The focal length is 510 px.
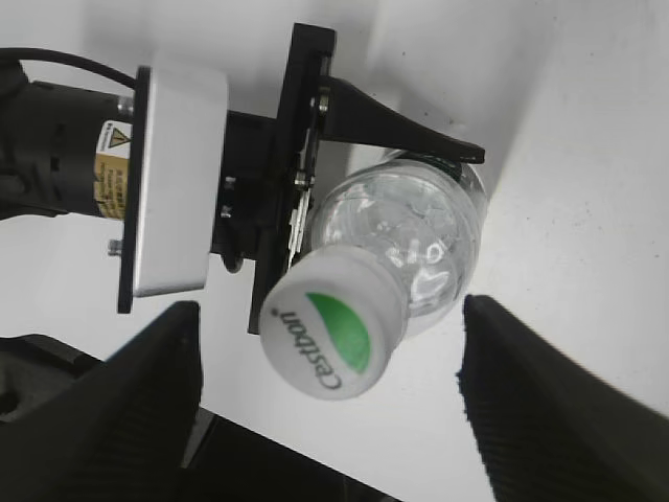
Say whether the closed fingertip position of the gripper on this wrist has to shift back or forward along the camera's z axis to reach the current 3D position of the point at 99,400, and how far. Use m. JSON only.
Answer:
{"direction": "back", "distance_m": 0.042}

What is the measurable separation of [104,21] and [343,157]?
0.551ft

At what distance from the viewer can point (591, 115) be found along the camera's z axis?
0.237 m

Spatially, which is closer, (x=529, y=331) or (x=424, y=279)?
(x=529, y=331)

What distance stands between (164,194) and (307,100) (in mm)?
89

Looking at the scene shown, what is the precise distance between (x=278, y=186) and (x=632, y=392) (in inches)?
8.25

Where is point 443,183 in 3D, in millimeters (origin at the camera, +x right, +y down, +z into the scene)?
(36, -17, 175)

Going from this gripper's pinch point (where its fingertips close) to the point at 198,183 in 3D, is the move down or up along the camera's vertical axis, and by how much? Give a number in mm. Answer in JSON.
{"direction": "up", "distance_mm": 39}

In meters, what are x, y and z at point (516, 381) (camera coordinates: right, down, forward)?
(0.031, 0.026, 0.089)

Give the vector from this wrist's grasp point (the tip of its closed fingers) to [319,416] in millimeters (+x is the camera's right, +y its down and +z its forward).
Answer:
(-10, 95, 214)

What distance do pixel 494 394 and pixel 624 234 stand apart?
0.183 metres

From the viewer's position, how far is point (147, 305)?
35.6 cm

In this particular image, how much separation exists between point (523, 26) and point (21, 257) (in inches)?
14.56

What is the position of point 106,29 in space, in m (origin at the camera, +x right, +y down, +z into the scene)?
(-0.138, -0.121, 0.310)

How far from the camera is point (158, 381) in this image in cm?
9.4

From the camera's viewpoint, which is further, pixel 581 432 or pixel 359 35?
pixel 359 35

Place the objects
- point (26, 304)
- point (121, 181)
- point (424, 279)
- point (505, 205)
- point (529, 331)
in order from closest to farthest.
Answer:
point (529, 331), point (424, 279), point (121, 181), point (505, 205), point (26, 304)

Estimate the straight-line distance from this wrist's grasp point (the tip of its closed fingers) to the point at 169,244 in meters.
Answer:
0.061

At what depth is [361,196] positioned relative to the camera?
6.36 inches

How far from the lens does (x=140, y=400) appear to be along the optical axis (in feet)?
0.285

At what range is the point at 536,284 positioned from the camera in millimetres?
265

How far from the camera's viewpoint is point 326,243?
163 millimetres

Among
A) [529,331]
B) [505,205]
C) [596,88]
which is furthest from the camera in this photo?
[505,205]

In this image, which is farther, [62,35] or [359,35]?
[62,35]

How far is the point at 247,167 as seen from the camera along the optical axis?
20.1 centimetres

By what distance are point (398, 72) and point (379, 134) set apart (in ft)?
0.218

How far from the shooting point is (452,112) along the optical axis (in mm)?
257
